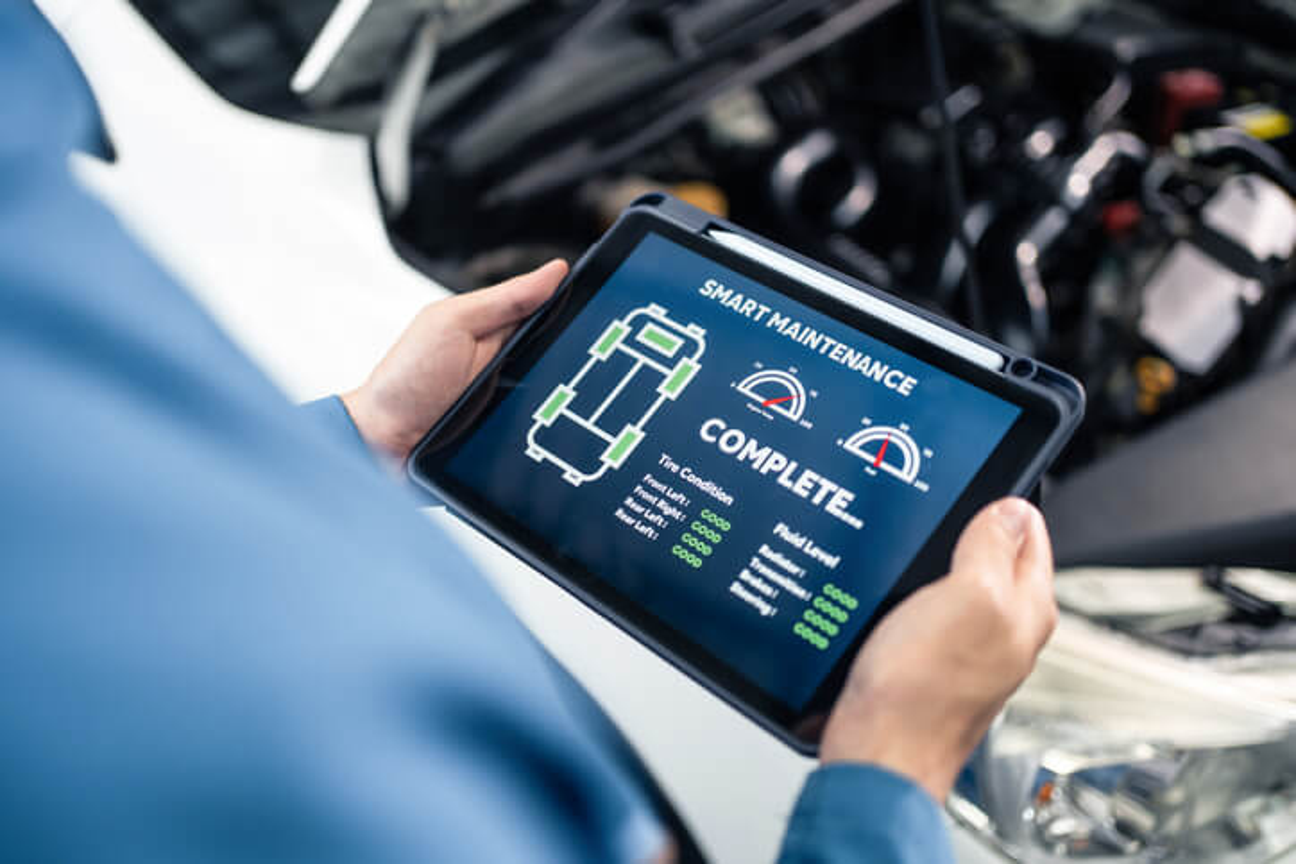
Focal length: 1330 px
The photo places the tablet at (738, 453) at a depth of 24.9 inches.
The tablet at (738, 453) measures 11.2 inches across.
